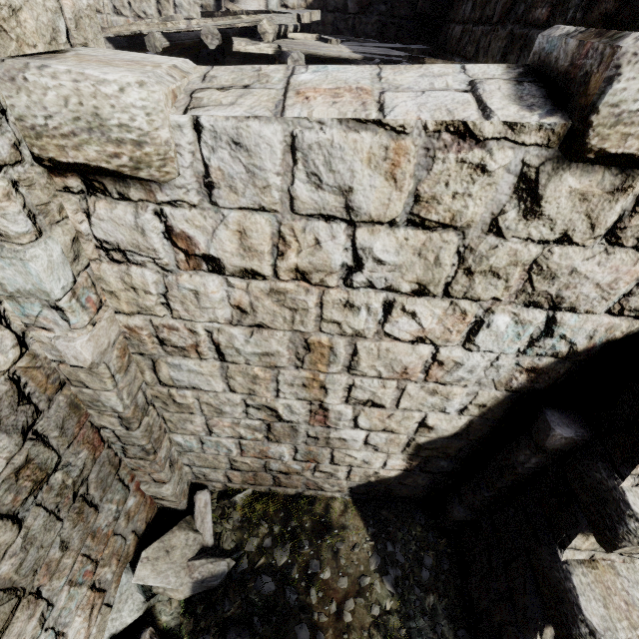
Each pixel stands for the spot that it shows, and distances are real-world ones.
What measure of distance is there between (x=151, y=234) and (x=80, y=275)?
0.57 metres

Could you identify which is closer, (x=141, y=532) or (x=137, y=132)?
(x=137, y=132)

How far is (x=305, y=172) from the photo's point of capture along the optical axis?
1.66 m

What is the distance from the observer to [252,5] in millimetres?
7566

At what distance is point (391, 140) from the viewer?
154 centimetres

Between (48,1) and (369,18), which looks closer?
(48,1)

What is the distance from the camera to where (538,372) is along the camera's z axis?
265 centimetres

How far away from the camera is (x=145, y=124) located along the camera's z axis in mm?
1481

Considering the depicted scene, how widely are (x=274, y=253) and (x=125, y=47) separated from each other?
6.67m

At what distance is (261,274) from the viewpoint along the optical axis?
2121 mm

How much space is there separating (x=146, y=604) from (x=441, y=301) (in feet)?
15.4

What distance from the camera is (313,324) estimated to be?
95.0 inches

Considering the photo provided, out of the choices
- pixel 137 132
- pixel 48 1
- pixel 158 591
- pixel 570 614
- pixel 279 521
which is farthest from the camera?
pixel 279 521

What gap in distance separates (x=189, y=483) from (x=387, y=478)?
2.90 m

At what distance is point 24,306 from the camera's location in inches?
77.1

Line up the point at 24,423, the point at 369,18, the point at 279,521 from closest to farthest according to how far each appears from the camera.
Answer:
the point at 24,423 < the point at 279,521 < the point at 369,18

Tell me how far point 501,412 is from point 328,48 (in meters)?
6.14

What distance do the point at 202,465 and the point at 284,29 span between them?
24.7 feet

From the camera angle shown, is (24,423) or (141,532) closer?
(24,423)

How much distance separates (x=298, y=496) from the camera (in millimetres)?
4934

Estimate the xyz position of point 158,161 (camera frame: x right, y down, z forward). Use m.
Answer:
(-0.80, -0.79, 1.59)

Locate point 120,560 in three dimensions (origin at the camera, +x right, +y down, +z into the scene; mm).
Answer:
(-2256, 2731, 3619)

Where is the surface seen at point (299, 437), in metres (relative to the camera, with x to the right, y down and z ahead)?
(-0.23, 1.35, 3.66)
